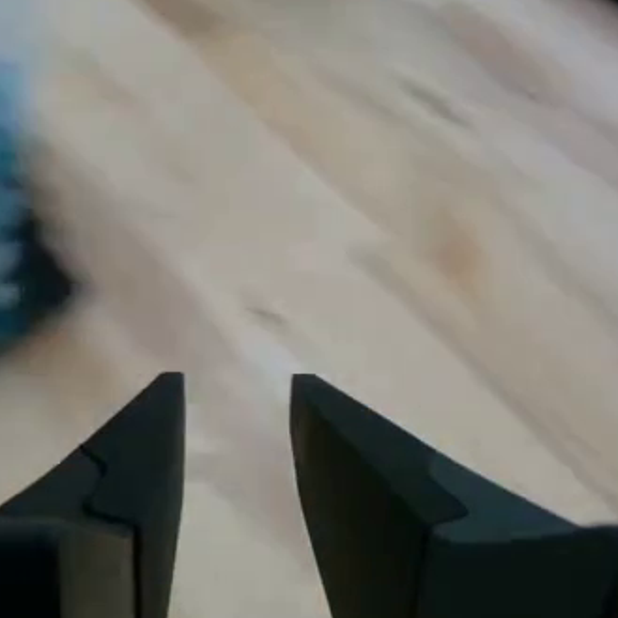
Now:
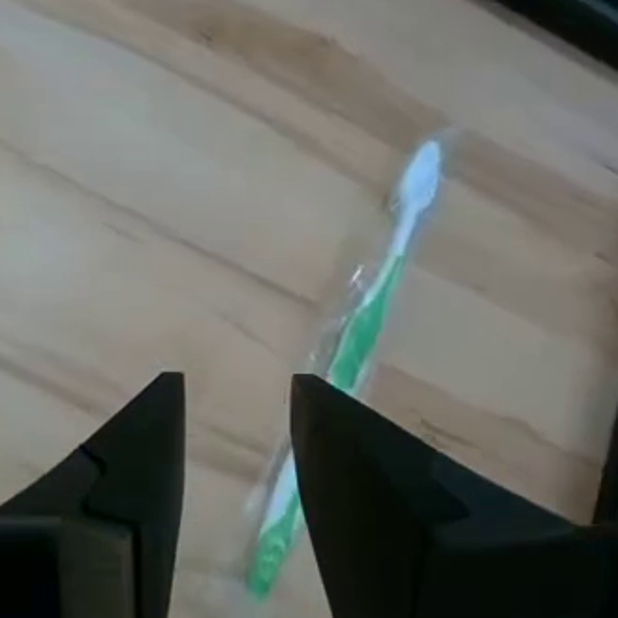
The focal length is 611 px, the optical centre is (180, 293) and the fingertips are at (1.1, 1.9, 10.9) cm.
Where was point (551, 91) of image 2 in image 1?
out of view
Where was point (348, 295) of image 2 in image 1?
out of view
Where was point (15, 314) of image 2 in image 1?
[527, 366]
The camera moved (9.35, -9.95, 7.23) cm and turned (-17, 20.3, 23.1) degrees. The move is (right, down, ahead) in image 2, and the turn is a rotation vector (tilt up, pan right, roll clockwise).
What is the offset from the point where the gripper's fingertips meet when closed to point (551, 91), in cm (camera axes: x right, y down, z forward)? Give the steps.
In image 1: out of view, so can't triangulate
Estimated depth ≈ 28.1 cm
Right of the camera ≈ 17.3 cm
Down from the camera ≈ -9.4 cm
From the fingertips = (right, down, depth) - fingertips = (17.3, -9.4, 28.1) - (1.1, 1.9, 10.9) = (16.2, -11.3, 17.2) cm
If I closed now, would that point be between the fingertips? no
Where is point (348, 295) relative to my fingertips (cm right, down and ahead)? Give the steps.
In image 1: out of view, so can't triangulate
Estimated depth ≈ 24.1 cm
Right of the camera = (x - centre x) * depth / focal length = (348 - 180) * 24.1 / 611 = 6.6 cm
Down from the camera = (y - centre y) * depth / focal length = (295 - 293) * 24.1 / 611 = 0.1 cm
From the fingertips = (right, down, depth) - fingertips = (6.6, 0.1, 24.1) - (1.1, 1.9, 10.9) = (5.5, -1.8, 13.2) cm
If I closed now, would that point be between the fingertips? no
